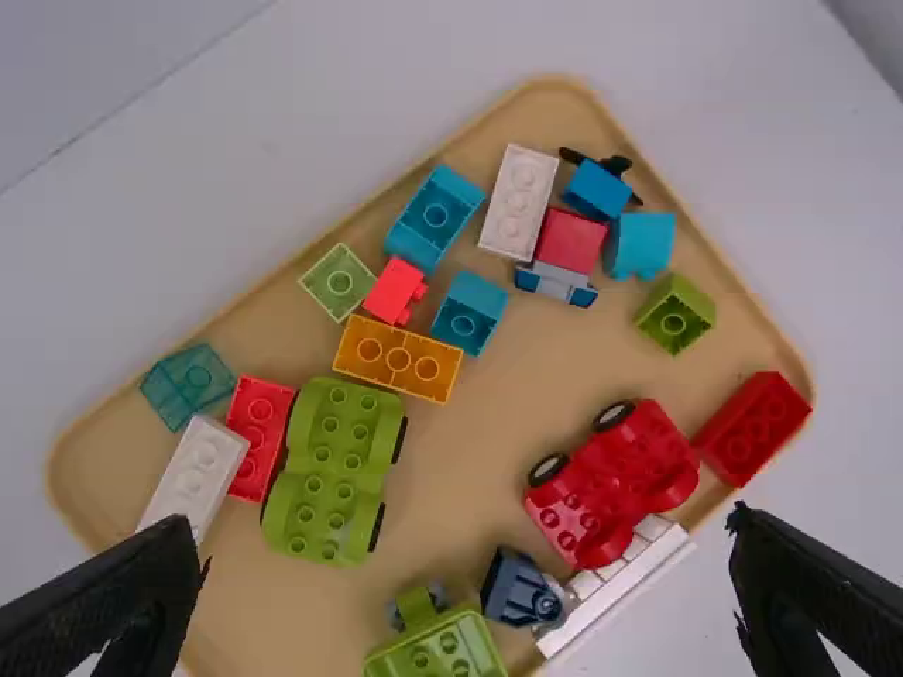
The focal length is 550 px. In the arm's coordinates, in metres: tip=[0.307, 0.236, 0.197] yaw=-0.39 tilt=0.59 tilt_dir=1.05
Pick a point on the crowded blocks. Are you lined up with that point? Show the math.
Crowded blocks: at (398, 360)
Spot straight below the gripper: (432, 453)
Error right in the picture ≈ -0.019 m
Error up in the picture ≈ 0.052 m
Picture right, in the arm's axes = (cos(yaw), sin(yaw)) = (cos(-0.39), sin(-0.39)) = (0.925, -0.380)
Picture up, in the arm's axes = (-sin(yaw), cos(yaw)) = (0.380, 0.925)
Move = error right · picture right + error up · picture up = -0.019 · (0.925, -0.380) + 0.052 · (0.380, 0.925) = (0.002, 0.055) m
New position = tip + move = (0.307, 0.236) + (0.002, 0.055) = (0.309, 0.291) m
Length of the move = √(0.002² + 0.055²) = 0.055 m
Lined up (within 0.02 m)? 0.055 ≥ 0.02, so no
